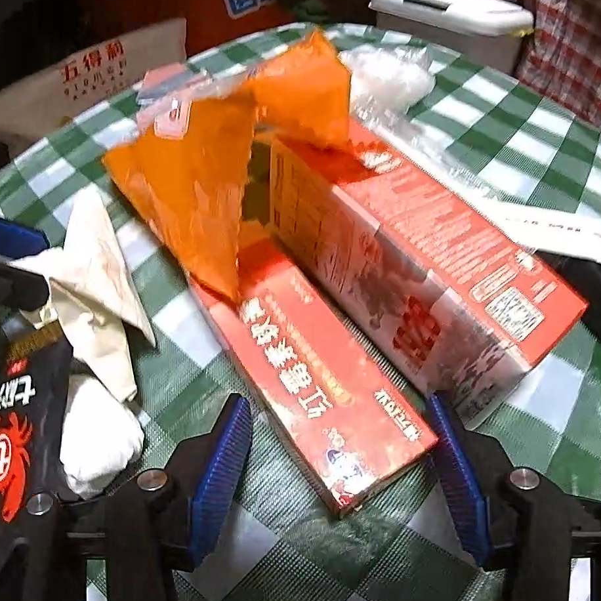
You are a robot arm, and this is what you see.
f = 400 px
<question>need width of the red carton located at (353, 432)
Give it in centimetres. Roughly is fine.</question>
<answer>3cm</answer>
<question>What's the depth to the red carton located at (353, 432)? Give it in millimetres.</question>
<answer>104mm</answer>
